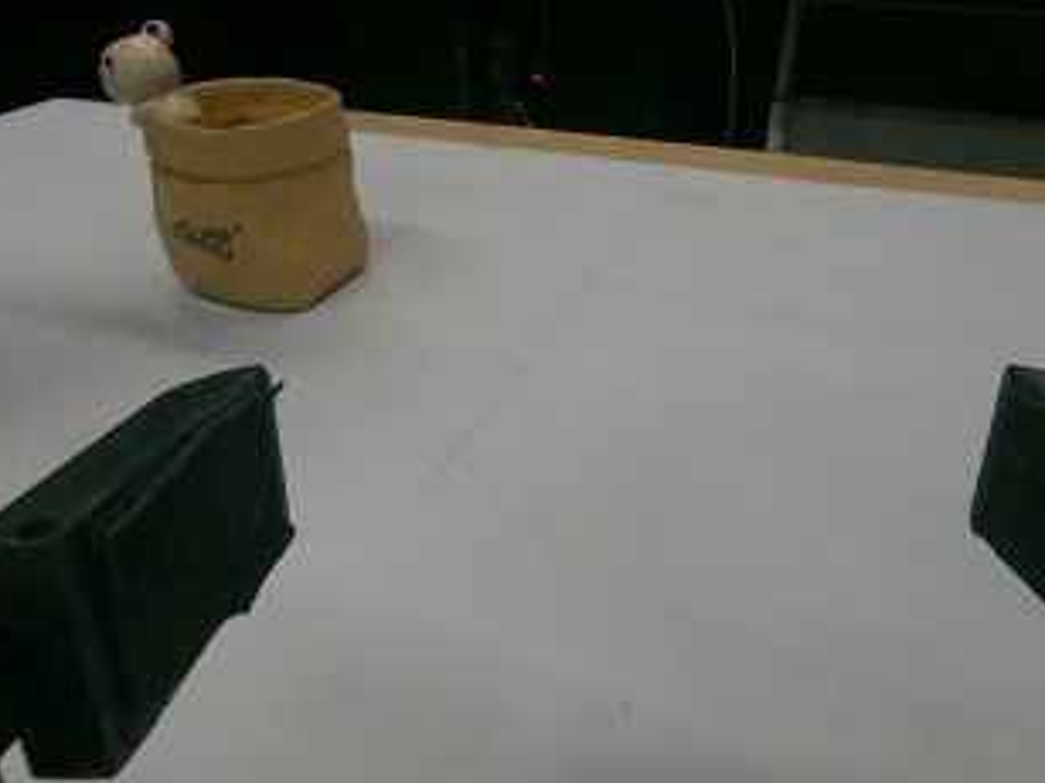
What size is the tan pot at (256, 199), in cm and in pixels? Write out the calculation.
Physical size ≈ 7.9 cm
Edges: (155, 208), (353, 174)
Size in the image = sqrt((353 - 155)^2 + (208 - 174)^2) = 201 px
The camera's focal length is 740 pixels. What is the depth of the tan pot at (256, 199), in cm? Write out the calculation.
Distance = focal length * physical size / size in the image = 740 * 7.9 / 201 = 29.1 cm
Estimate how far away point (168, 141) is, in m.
0.270
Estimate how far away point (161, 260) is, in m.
0.350
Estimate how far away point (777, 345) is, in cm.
27.5
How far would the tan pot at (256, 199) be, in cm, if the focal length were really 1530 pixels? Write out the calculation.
Distance = focal length * physical size / size in the image = 1530 * 7.9 / 201 = 60.1 cm
